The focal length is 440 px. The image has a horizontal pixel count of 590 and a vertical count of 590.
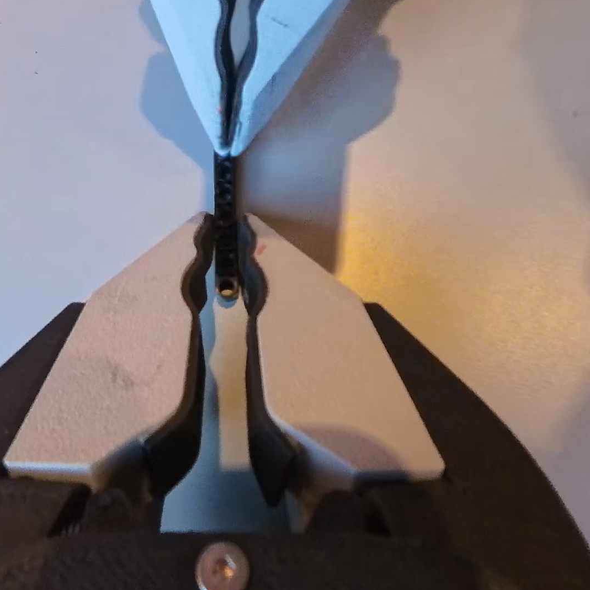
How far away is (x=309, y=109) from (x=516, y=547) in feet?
0.459

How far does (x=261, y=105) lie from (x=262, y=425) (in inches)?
3.55

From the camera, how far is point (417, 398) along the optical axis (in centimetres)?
8.0

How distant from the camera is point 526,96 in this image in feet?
0.532

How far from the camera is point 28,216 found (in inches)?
5.88

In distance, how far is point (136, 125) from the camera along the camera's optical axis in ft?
0.512

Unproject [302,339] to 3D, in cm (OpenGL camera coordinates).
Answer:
(0.0, -0.8, -8.8)

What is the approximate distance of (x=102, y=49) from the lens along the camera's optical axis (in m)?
0.160

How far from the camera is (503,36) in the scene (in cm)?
16.5

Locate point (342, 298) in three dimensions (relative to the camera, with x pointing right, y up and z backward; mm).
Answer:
(9, 0, -100)

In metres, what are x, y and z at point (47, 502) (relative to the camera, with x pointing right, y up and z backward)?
(-0.034, -0.028, -0.058)

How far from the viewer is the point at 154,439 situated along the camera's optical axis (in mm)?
67

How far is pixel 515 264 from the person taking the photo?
0.502ft

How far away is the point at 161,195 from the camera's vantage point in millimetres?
153
